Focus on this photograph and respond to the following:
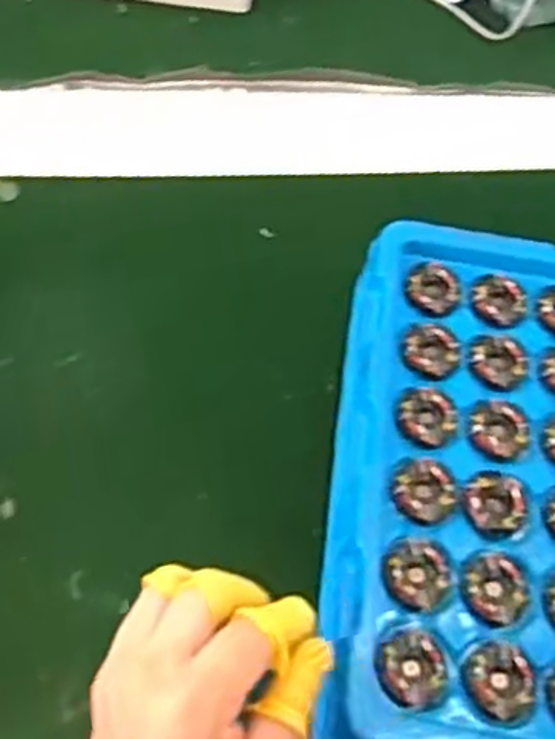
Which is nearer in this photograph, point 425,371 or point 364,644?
point 364,644

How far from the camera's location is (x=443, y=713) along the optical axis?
17.33 inches

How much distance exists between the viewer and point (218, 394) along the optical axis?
56.7 centimetres

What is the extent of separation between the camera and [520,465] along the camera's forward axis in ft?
1.61

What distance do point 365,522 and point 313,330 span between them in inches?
6.16

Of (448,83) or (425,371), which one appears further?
(448,83)

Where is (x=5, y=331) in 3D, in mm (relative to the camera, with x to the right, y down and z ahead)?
(-166, -24, 565)

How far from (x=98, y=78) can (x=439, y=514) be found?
1.280ft

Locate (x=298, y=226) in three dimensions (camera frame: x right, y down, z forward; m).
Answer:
(0.014, -0.096, 0.614)

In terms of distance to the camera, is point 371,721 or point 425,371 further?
point 425,371

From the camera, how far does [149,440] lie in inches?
21.68

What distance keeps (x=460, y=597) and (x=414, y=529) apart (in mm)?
36

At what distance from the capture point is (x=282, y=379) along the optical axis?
0.57 meters

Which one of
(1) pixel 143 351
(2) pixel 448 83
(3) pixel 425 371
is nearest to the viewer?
(3) pixel 425 371

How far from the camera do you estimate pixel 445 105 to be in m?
0.66

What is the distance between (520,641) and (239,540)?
0.488ft

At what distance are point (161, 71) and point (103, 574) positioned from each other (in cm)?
35.7

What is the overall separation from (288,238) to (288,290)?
0.04 meters

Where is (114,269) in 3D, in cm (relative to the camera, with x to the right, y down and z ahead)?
(-10.5, -6.5, 59.3)

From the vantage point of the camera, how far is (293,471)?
54.5cm

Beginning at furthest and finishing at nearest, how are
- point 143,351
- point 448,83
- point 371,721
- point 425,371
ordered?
point 448,83 → point 143,351 → point 425,371 → point 371,721

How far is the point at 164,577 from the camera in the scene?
399 millimetres

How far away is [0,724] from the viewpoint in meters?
0.48
